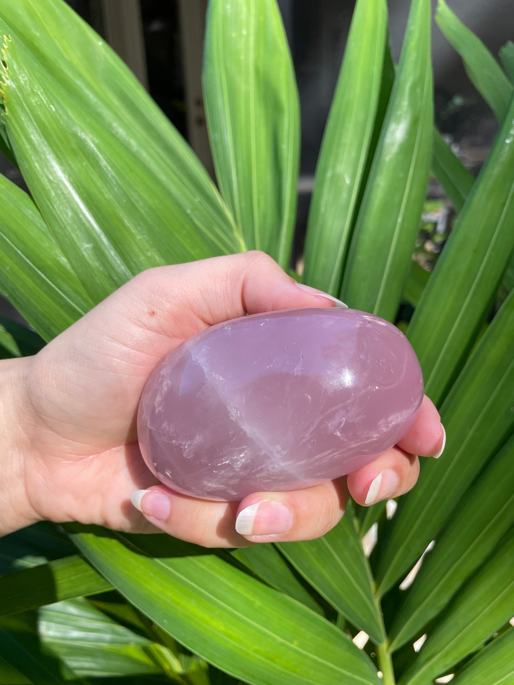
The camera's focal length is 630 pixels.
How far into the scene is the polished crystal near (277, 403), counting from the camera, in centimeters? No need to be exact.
18 cm

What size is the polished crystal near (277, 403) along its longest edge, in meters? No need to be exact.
0.08 m

